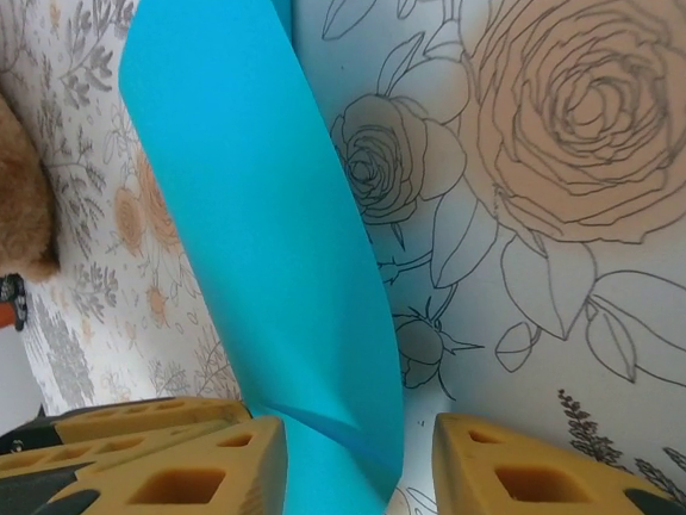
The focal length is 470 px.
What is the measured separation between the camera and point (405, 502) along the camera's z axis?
4.40 inches

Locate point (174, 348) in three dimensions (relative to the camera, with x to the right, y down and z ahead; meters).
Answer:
(-0.072, 0.039, 0.200)

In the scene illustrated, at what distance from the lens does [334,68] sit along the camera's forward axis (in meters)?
0.097

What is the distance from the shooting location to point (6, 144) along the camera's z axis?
257 millimetres

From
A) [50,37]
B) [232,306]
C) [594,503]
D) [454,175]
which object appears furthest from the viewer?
[50,37]

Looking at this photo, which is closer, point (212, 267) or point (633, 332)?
point (633, 332)

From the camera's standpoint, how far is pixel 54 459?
11.7 cm

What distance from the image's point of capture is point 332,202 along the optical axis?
9.3 cm

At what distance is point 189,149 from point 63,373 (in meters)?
0.373

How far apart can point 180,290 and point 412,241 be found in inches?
4.63

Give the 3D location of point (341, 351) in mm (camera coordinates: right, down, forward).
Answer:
(0, 20, 99)

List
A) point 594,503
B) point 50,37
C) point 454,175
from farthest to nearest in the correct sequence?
1. point 50,37
2. point 454,175
3. point 594,503

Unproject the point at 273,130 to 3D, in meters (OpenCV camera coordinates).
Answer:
(-0.014, -0.026, 0.099)

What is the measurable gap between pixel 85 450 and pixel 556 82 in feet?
0.444

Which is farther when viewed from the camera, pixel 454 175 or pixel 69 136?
pixel 69 136

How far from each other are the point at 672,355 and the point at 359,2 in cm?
7.9

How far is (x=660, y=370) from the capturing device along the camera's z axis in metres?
0.064

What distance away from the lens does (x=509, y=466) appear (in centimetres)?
7.0

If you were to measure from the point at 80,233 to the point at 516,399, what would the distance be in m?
0.256

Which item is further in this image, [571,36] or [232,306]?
[232,306]

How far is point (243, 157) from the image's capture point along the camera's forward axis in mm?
107

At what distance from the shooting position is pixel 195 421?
152 mm

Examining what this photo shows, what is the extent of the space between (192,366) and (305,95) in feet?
0.441
